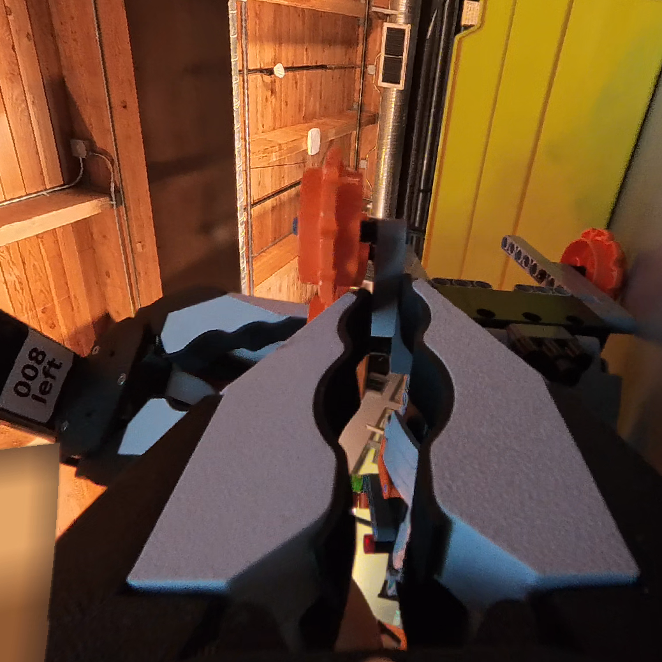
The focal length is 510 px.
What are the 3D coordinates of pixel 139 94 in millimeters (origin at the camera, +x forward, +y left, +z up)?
(3019, 1024, 1312)

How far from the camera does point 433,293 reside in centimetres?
12.1

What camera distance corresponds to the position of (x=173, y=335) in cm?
25.1

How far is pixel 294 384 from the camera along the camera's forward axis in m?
0.10

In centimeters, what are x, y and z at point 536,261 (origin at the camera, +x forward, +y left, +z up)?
(20.4, -8.7, 2.9)

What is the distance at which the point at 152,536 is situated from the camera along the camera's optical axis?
0.07 meters

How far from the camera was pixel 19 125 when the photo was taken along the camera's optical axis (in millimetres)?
3000

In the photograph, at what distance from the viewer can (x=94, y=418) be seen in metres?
0.25

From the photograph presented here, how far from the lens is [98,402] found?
258 millimetres

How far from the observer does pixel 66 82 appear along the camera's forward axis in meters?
3.18

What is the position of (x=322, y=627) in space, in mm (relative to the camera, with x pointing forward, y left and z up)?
(197, 1, -113)

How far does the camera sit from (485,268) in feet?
1.01
